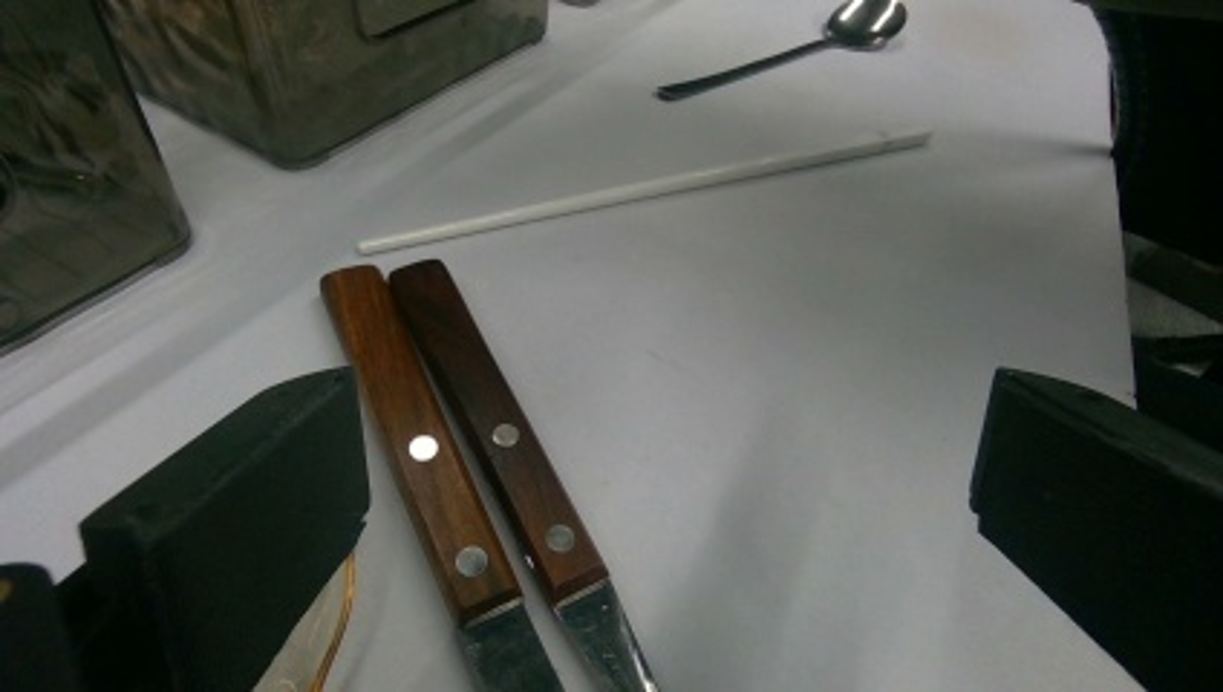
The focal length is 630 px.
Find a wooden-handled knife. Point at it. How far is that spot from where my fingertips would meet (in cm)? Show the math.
Where the fingertips would meet: pixel (665, 388), depth ≈ 11.4 cm
Wooden-handled knife: pixel (555, 540), depth ≈ 12.7 cm
Forward = object depth - fingertip depth = 12.7 - 11.4 = 1.3 cm
Right of the fingertips ≈ -2.1 cm
Down from the fingertips ≈ 3.2 cm
Total distance = √(forward² + right² + down²) = √(1.3² + (-2.1)² + 3.2²) = 4.0 cm
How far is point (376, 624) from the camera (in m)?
0.121
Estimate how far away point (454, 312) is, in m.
0.161
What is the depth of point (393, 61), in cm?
21.4
